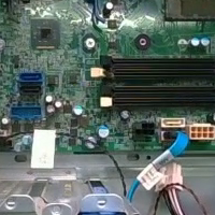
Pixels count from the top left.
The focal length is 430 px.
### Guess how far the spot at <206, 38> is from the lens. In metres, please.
0.317 m

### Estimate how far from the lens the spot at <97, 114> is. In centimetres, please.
31.2 cm

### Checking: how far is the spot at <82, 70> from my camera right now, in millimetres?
313 mm

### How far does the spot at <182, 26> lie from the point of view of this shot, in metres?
0.324 m

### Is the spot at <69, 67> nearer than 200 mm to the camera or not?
no

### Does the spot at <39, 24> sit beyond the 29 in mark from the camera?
no

